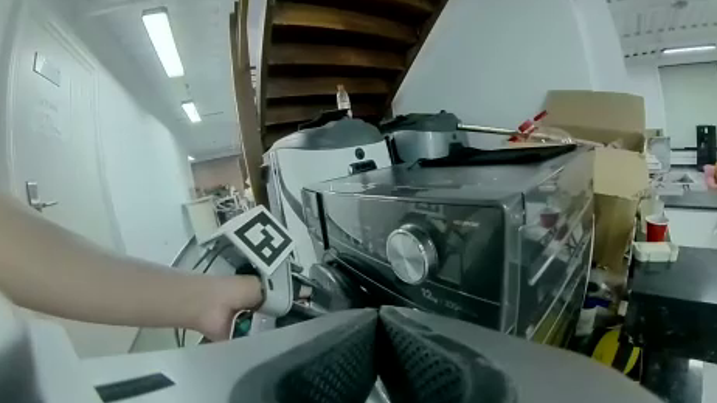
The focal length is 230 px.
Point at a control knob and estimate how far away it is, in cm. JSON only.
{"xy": [413, 253], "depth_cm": 23.8}
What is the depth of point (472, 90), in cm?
158.8
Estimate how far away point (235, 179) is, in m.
3.950
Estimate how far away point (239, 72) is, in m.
1.595
